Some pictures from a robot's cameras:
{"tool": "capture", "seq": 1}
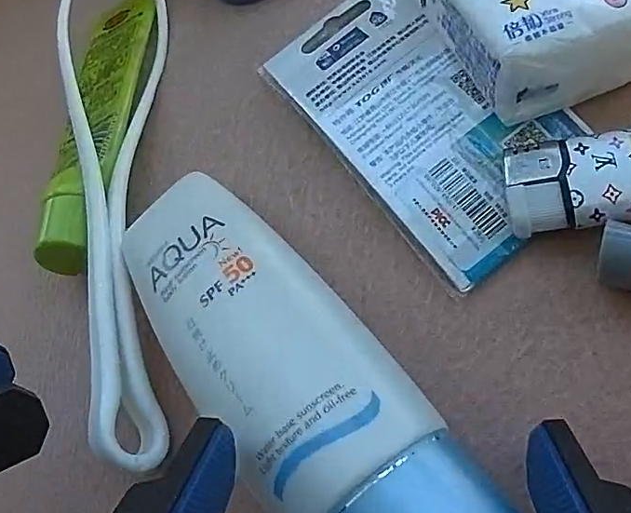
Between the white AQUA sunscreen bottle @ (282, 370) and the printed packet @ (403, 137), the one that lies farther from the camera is the printed packet.
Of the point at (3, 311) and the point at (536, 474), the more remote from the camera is the point at (3, 311).
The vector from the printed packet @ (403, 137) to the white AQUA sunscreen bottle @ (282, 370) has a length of 74 millimeters.
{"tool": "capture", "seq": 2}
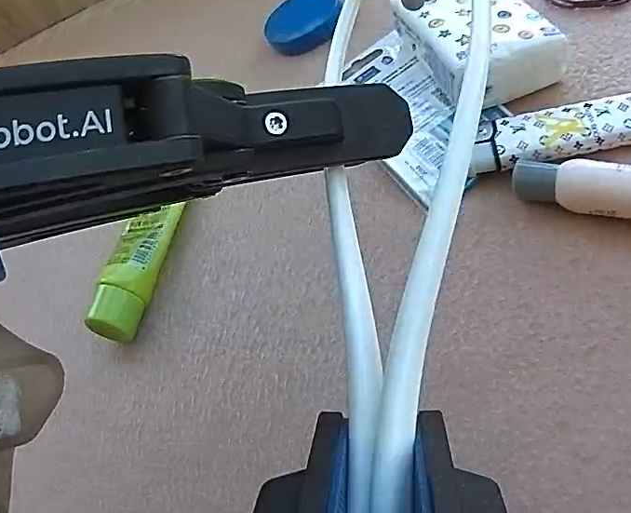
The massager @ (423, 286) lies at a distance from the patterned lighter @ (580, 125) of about 127 millimeters.
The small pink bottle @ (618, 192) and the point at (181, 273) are 201 millimeters apart.
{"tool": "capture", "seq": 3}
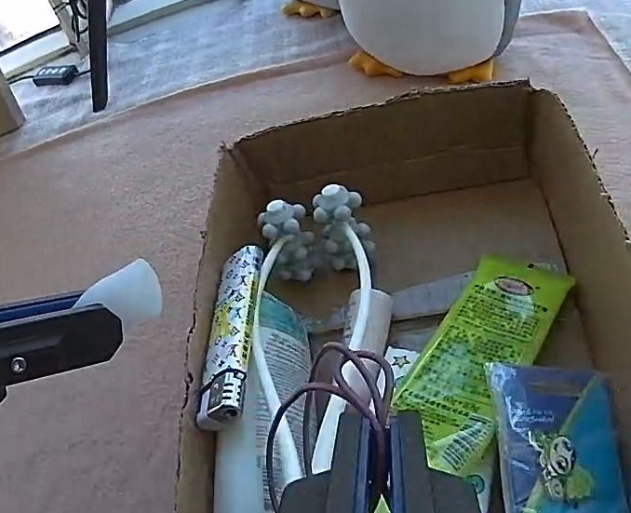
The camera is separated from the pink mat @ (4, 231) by 417 millimeters.
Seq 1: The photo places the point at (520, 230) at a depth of 129 millimeters.
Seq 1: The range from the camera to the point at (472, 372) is 131 millimeters.
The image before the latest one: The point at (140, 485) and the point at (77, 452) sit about 51 millimeters from each other.
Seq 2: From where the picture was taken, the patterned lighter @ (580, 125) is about 201 millimeters away.
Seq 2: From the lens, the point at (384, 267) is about 225 millimeters away.
